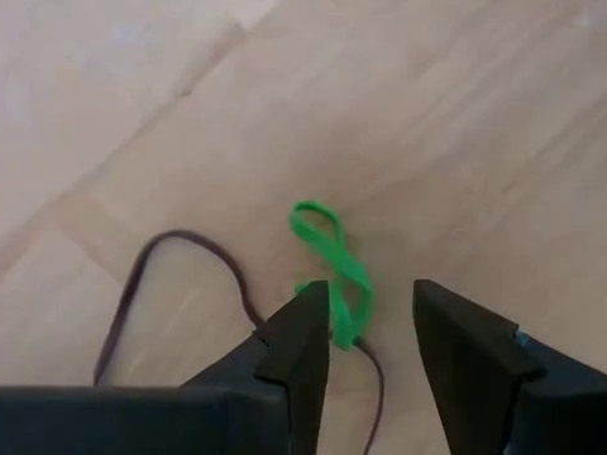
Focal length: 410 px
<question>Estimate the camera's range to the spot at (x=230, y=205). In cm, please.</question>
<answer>~14.3 cm</answer>
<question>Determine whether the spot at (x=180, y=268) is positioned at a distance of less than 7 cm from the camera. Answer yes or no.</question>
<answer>no</answer>
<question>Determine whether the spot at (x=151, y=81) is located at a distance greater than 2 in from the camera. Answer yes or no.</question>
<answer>yes</answer>
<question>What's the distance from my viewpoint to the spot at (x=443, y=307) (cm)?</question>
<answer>~8.4 cm</answer>
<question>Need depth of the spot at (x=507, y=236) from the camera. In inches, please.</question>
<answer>~5.6 in</answer>
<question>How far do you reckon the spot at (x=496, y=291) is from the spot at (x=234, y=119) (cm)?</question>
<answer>~11.1 cm</answer>
